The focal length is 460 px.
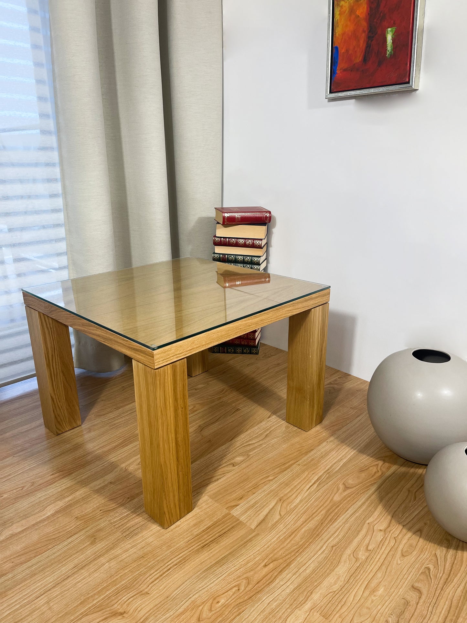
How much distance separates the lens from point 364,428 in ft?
4.85

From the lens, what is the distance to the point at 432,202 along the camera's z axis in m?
1.47

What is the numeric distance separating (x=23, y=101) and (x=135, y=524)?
1.45m

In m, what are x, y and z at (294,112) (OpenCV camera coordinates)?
(0.23, -0.76, 1.76)

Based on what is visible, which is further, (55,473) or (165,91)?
(165,91)

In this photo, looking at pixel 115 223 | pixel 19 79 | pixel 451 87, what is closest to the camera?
pixel 451 87

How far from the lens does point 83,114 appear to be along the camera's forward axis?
5.18 ft

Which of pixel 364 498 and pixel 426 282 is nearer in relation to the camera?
pixel 364 498

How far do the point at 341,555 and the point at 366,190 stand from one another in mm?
1164

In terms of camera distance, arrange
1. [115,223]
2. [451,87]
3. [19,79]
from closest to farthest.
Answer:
1. [451,87]
2. [19,79]
3. [115,223]

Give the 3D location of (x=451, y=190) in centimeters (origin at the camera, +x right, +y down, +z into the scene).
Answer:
(67, -37, 142)

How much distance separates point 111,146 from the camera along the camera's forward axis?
1818mm

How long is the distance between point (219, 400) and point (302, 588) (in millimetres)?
783

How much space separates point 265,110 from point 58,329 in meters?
1.19

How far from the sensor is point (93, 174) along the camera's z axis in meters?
1.64

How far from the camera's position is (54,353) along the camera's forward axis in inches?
54.9

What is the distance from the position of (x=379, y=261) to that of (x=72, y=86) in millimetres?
1219

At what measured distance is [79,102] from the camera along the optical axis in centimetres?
157

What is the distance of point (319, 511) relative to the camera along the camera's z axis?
114 centimetres

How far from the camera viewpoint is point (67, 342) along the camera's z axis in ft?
4.67

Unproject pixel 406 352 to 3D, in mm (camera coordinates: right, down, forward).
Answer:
(493, 117, 1308)

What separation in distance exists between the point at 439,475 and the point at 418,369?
292 millimetres

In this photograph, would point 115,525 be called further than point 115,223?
No
